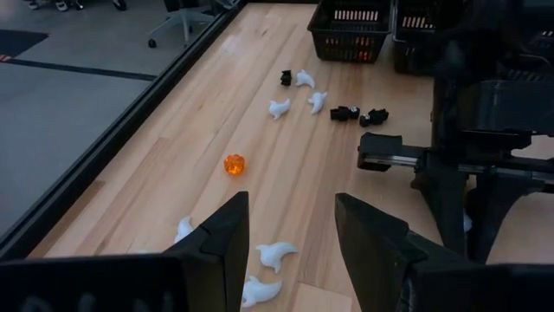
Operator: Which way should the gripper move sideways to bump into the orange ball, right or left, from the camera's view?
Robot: left
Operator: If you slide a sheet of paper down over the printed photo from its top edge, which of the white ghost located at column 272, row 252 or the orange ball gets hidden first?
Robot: the orange ball
